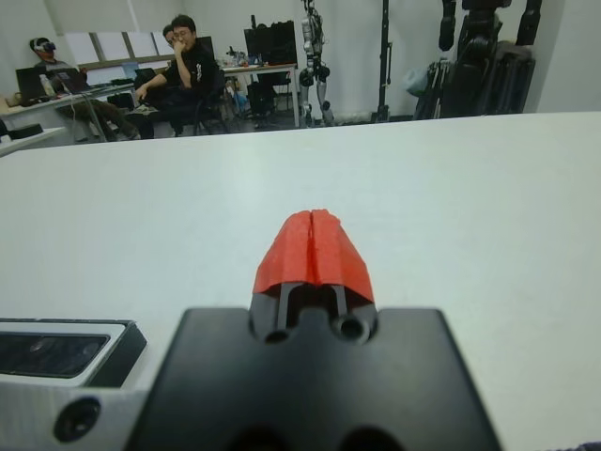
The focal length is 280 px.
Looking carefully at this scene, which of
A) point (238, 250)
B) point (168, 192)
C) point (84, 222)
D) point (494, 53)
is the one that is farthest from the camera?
point (494, 53)

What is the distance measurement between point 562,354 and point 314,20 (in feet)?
9.524

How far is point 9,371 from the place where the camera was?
0.460 feet

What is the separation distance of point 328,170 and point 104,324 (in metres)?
0.328

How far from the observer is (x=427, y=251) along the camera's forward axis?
0.231 metres

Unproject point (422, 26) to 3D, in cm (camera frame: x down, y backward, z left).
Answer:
(-194.7, -249.2, -101.0)

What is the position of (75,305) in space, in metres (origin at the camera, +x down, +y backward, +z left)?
(0.047, -0.209, 0.177)

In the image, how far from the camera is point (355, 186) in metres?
0.354

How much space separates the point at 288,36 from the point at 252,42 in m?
0.383

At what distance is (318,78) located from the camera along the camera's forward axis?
2.533 metres

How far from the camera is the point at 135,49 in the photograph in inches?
127.86

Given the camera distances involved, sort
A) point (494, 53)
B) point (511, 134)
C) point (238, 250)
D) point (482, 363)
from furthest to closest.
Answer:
point (494, 53), point (511, 134), point (238, 250), point (482, 363)

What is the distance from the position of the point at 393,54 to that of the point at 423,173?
2.903 meters

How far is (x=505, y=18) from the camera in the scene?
2038mm

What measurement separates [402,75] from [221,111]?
1.780 m

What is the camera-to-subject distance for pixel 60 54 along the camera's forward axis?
271.6 cm

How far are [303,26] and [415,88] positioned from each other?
1149 mm

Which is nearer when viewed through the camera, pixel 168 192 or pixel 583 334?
pixel 583 334

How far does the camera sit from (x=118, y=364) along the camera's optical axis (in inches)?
5.95

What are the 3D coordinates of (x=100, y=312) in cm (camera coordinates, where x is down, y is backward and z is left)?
(5.0, -20.2, 15.1)

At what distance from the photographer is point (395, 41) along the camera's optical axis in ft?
8.480

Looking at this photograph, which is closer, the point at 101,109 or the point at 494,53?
the point at 494,53

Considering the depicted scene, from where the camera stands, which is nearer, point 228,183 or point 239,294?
point 239,294
